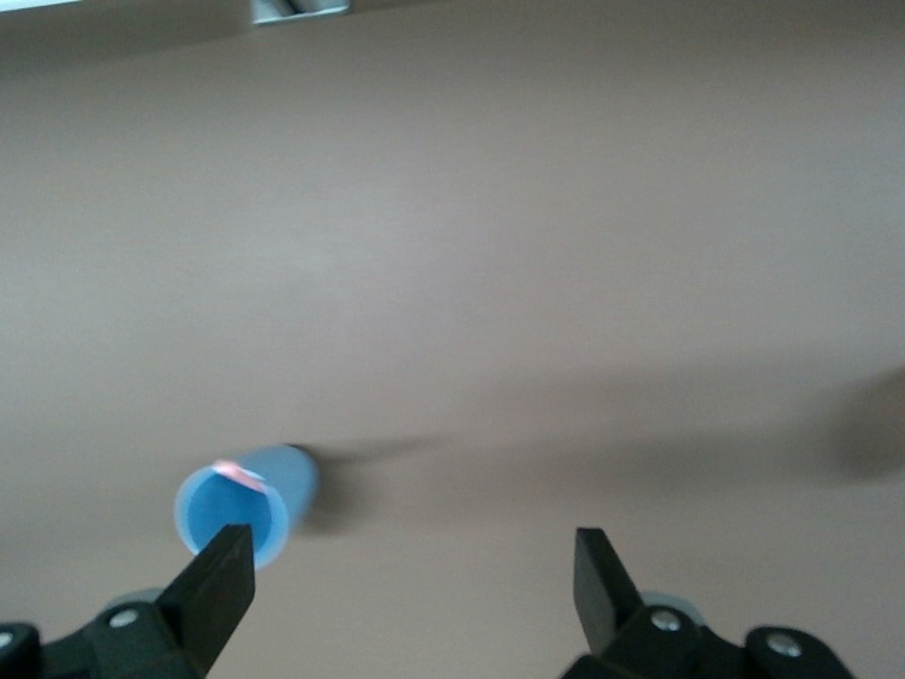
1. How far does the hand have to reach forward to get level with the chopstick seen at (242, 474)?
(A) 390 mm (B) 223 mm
B
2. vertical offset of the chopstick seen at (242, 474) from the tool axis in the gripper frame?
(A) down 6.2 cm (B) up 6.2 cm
A
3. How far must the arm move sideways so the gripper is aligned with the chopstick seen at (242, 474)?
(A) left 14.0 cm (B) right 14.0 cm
A
